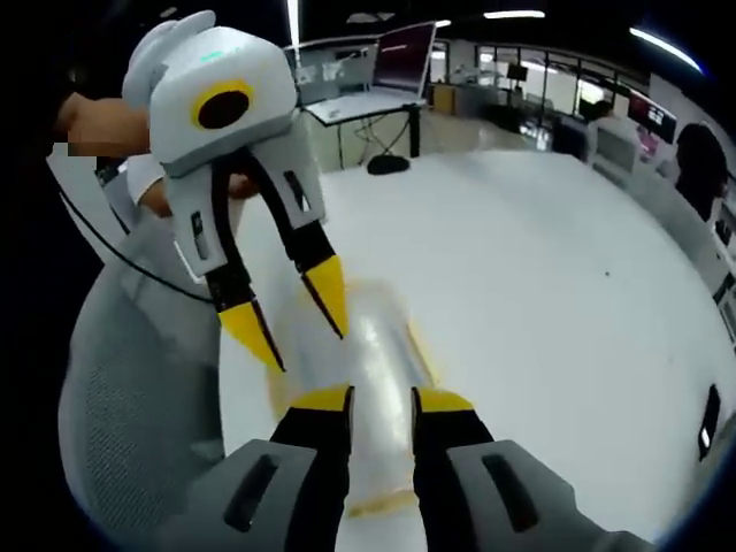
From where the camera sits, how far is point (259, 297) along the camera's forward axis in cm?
30.3

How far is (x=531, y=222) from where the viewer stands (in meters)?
0.367

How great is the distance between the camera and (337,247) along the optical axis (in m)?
0.353

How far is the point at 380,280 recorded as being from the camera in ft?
0.997

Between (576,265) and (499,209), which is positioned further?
(499,209)

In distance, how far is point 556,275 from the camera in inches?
11.20

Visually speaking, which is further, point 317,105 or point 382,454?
point 317,105

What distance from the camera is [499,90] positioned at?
3.201m

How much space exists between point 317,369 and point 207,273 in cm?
16.1

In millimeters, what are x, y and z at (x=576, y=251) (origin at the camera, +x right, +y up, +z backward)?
(340, 49, -313)

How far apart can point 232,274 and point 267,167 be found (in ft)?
0.202

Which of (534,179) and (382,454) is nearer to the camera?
(382,454)

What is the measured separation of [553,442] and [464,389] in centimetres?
11.8

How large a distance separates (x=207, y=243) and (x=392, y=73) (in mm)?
733

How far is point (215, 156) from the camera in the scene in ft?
0.321

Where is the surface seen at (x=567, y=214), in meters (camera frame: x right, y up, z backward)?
(0.398, 0.137, -0.385)

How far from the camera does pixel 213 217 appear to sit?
0.106 meters

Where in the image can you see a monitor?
[401, 58]

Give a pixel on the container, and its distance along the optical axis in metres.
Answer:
[368,344], 0.248 metres
